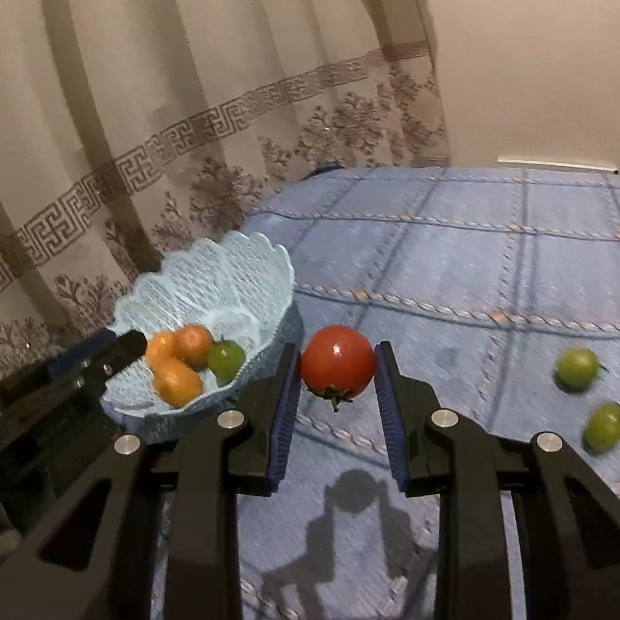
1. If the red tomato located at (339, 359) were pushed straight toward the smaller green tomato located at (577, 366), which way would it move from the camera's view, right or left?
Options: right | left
right
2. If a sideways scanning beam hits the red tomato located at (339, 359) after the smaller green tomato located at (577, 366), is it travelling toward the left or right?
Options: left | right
left
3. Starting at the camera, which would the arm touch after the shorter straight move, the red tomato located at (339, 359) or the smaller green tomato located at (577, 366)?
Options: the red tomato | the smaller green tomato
the red tomato
